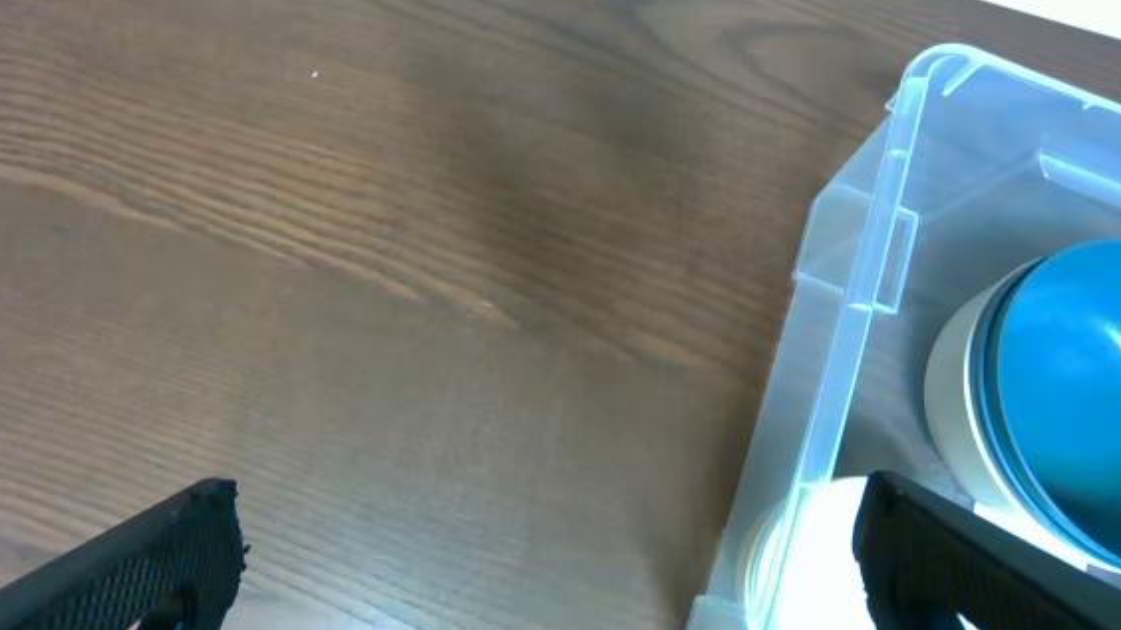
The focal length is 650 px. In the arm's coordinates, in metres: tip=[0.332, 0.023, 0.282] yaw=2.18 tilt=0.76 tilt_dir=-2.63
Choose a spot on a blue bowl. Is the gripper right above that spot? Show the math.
Blue bowl: pixel (1072, 392)
Where the gripper would land: (483, 486)
Error right in the picture ≈ 0.343 m
Error up in the picture ≈ 0.055 m
Picture right, in the arm's axes = (cos(yaw), sin(yaw)) = (cos(2.18), sin(2.18)) = (-0.572, 0.820)
Picture up, in the arm's axes = (-sin(yaw), cos(yaw)) = (-0.820, -0.572)
Move = error right · picture right + error up · picture up = 0.343 · (-0.572, 0.820) + 0.055 · (-0.820, -0.572) = (-0.241, 0.250) m
Target = tip + move = (0.332, 0.023) + (-0.241, 0.250) = (0.091, 0.273) m
Length of the move = √((-0.241)² + 0.250²) = 0.347 m
Lined up (within 0.02 m)? 0.347 ≥ 0.02, so no
